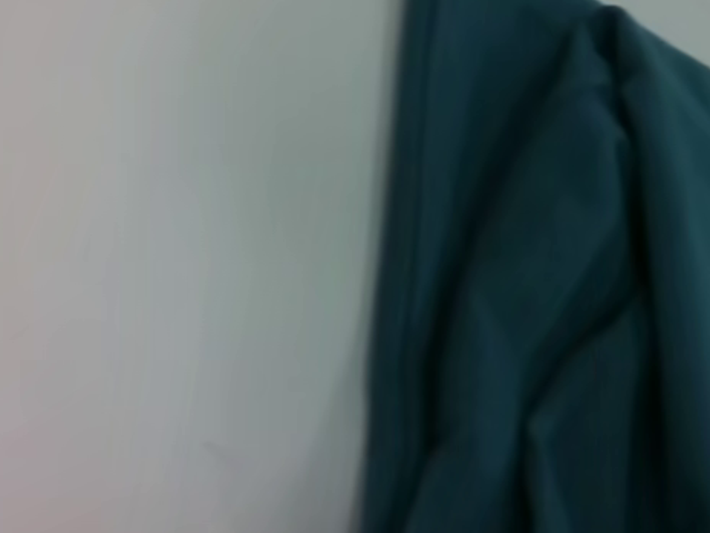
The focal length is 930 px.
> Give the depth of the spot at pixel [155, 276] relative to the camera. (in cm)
approx. 18.1 centimeters
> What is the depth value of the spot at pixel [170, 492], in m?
approx. 0.172 meters
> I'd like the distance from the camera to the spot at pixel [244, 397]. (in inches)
approx. 7.3 inches
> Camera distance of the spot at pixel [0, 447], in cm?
approx. 15.7 centimeters
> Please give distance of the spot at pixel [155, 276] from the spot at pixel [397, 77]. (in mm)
approx. 89 millimeters
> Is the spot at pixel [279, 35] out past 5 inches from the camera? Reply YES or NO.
YES
